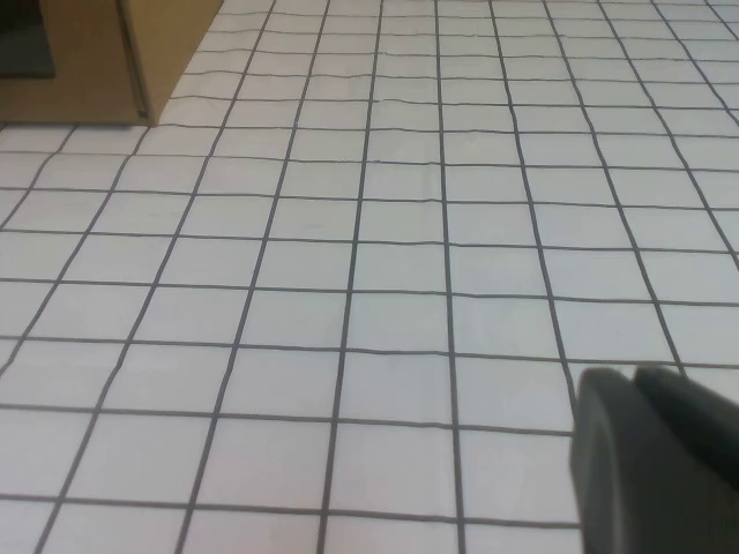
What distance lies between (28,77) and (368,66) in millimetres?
238

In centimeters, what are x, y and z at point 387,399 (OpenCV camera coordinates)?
(1.1, 4.8, 29.0)

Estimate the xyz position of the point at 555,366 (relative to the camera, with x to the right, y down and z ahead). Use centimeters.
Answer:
(8.5, 3.6, 30.4)

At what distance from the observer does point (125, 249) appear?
1.204 ft

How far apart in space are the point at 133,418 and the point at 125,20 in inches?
9.94

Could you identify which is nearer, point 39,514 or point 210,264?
point 39,514

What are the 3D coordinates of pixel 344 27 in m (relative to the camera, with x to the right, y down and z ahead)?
(-0.013, -0.219, 0.595)

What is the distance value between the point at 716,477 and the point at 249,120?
0.432m

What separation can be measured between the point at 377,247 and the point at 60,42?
23.4cm

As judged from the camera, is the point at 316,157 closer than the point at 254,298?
No

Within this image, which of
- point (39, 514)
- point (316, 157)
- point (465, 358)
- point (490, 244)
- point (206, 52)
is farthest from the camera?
point (206, 52)

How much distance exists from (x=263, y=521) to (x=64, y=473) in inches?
3.13

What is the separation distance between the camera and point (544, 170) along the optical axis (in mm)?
423

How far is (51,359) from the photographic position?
1.011 feet

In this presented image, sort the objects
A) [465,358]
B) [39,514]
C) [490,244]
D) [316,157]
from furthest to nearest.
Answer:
[316,157] → [490,244] → [465,358] → [39,514]

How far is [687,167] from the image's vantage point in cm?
42.4

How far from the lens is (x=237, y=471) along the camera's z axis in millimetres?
265

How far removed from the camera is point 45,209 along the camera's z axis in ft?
1.296

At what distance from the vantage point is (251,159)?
434 millimetres

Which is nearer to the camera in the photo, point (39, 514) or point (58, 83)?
point (39, 514)

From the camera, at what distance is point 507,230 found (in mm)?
378

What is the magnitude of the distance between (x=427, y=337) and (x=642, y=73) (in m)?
0.327

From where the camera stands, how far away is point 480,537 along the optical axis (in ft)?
0.802
